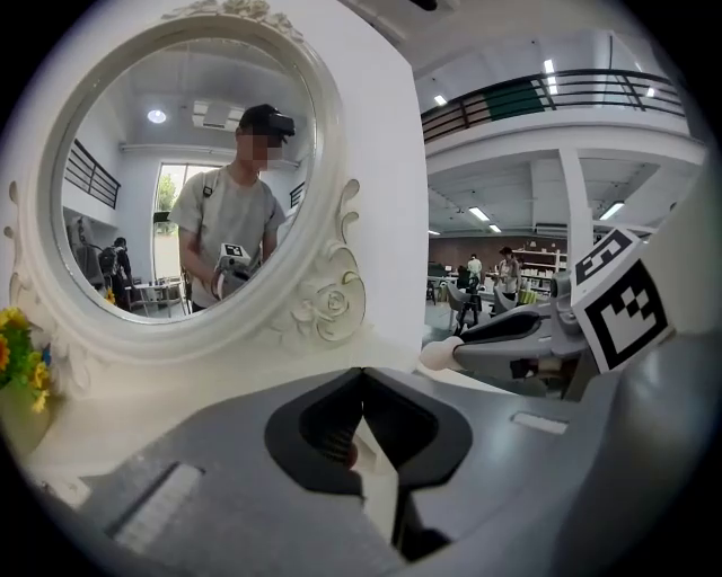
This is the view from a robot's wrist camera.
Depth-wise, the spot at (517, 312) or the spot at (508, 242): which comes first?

The spot at (517, 312).

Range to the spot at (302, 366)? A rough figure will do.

~0.26 metres.

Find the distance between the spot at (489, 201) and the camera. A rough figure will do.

~3.37 metres.

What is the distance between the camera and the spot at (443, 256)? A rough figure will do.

~5.29 metres.

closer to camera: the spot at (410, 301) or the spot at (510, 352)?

The spot at (510, 352).

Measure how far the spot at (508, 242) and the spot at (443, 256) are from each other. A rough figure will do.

~2.12 metres.

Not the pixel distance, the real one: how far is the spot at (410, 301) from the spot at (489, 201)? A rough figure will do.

~4.70 metres.

